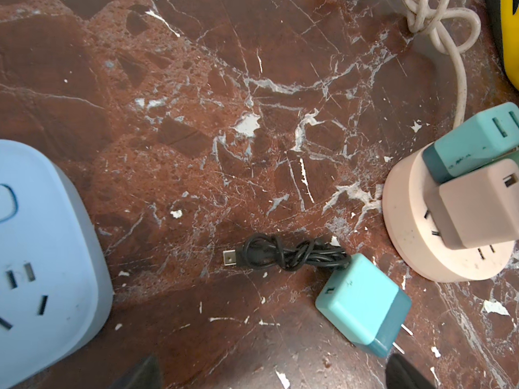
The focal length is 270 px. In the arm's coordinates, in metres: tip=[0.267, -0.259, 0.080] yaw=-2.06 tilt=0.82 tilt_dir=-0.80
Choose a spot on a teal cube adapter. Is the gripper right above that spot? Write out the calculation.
Teal cube adapter: at (361, 302)
Spot straight below the gripper: (235, 344)
Error right in the image ≈ 0.070 m
Error up in the image ≈ 0.021 m
Image right, in the arm's axes = (cos(yaw), sin(yaw)) = (cos(-2.06), sin(-2.06)) = (-0.470, -0.883)
Image up, in the arm's axes = (-sin(yaw), cos(yaw)) = (0.883, -0.470)
Move = error right × image right + error up × image up = 0.070 × (-0.470, -0.883) + 0.021 × (0.883, -0.470) = (-0.014, -0.072) m
Target = tip + move = (0.267, -0.259) + (-0.014, -0.072) = (0.253, -0.331) m
Length of the move = √((-0.014)² + (-0.072)²) = 0.073 m
Lined up (within 0.02 m)? 0.073 ≥ 0.02, so no
